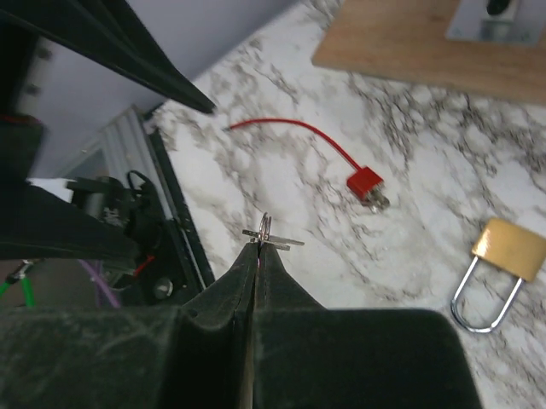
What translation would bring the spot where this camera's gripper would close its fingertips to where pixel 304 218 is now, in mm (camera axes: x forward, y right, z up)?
(286, 44, 4)

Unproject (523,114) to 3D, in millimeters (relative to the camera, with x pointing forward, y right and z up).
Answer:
(375, 282, 104)

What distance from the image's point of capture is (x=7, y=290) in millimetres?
600

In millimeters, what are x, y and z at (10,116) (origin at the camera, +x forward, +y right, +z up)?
(164, -131, 45)

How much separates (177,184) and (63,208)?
0.357m

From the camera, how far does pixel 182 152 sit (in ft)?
1.838

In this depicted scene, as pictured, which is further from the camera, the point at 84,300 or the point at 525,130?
the point at 84,300

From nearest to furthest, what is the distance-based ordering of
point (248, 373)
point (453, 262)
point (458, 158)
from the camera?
point (248, 373) → point (453, 262) → point (458, 158)

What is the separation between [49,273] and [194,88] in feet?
1.901

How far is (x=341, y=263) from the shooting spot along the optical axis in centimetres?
39.7

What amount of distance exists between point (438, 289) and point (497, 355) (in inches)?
2.98

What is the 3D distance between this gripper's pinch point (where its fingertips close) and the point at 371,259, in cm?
26.8

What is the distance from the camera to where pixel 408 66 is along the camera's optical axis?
439 mm

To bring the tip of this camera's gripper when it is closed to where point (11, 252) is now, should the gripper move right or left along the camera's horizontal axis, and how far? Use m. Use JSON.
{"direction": "left", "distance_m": 0.117}

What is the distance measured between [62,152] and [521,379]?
2.600ft

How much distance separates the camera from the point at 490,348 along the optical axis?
1.037ft

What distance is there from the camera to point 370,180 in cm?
39.8

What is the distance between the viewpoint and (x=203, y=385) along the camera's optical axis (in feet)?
0.156

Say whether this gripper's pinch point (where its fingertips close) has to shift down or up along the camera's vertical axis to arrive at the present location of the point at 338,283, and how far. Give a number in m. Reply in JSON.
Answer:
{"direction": "down", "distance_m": 0.070}

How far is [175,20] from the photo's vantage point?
0.561m

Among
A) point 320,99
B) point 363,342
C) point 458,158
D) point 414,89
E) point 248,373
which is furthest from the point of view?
point 320,99

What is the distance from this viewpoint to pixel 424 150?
15.96 inches

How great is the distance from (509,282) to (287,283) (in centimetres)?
33.0

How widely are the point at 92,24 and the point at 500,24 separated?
47.0 centimetres

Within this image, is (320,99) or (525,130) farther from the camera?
(320,99)

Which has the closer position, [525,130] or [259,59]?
[525,130]

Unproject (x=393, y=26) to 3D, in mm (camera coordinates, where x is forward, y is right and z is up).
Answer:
(468, 167, 254)
